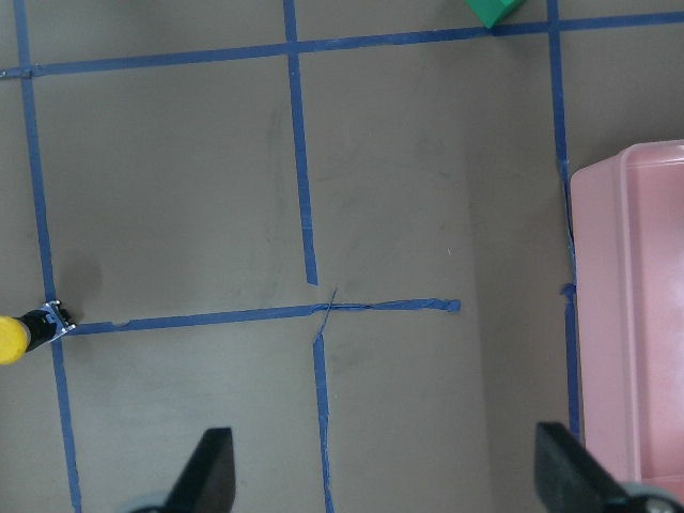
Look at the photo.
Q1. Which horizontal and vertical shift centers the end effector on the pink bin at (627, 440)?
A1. right 207 millimetres, down 104 millimetres

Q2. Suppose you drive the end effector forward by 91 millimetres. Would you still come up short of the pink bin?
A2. yes

